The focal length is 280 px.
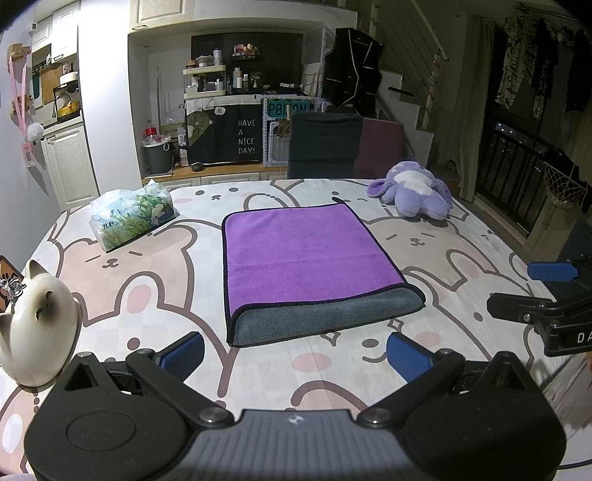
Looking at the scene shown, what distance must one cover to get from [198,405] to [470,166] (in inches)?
130.46

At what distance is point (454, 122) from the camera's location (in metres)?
2.40

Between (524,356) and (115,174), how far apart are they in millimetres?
2560

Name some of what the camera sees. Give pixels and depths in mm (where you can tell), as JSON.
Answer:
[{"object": "table", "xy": [463, 259], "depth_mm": 516}, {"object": "towel", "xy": [307, 255], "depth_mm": 482}, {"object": "tissue pack", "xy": [131, 217], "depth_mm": 465}, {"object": "purple plush toy", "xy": [414, 192], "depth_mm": 599}, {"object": "cat figurine", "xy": [37, 322]}]

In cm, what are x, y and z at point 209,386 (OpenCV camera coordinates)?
(-9.9, 13.6, 29.2)

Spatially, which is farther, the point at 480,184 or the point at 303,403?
the point at 480,184

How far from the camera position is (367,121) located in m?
1.78

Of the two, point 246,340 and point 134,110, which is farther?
point 134,110

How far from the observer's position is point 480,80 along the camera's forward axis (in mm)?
1880

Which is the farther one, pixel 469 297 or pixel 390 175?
pixel 390 175

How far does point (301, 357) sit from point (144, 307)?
244 millimetres

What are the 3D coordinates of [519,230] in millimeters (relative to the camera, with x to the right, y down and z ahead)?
(2247, -395, 2072)

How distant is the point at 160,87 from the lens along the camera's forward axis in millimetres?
1816

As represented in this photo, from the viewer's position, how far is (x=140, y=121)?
68.24 inches

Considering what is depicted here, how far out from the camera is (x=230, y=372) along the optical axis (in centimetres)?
31.1

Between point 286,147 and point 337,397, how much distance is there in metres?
2.10

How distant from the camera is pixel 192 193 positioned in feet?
2.16

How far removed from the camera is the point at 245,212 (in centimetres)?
58.0
